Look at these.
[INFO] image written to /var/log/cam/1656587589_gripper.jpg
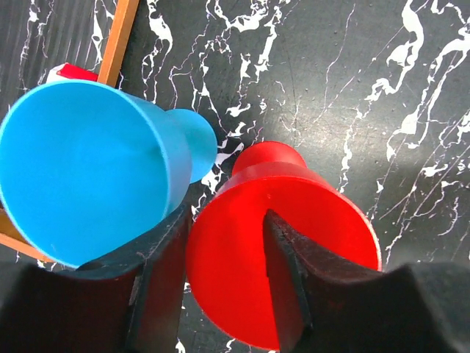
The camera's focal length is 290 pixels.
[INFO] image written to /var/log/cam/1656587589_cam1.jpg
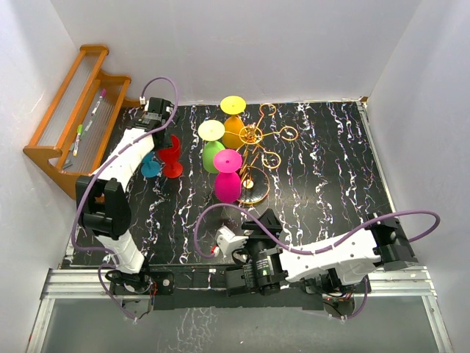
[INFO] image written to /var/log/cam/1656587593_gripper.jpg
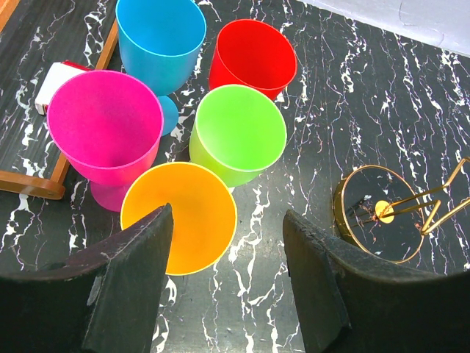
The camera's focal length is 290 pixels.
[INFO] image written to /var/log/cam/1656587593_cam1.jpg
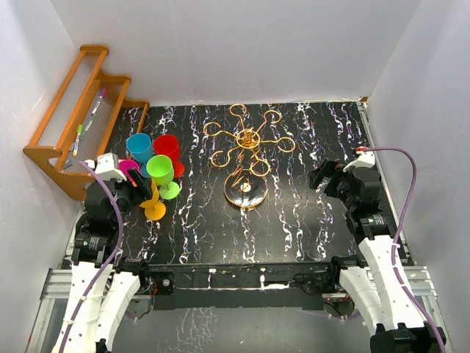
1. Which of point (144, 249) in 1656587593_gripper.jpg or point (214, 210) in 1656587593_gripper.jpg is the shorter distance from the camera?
Point (144, 249) in 1656587593_gripper.jpg
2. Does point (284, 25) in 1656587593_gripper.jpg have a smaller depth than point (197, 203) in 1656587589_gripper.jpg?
No
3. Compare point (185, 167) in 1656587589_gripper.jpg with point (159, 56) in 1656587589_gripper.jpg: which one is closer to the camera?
Point (185, 167) in 1656587589_gripper.jpg
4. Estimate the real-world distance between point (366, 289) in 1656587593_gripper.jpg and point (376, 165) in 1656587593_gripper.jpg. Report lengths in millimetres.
496 mm
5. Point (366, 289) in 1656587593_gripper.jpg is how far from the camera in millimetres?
56 mm
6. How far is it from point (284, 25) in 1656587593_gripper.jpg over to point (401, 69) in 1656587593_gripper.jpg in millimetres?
273 mm
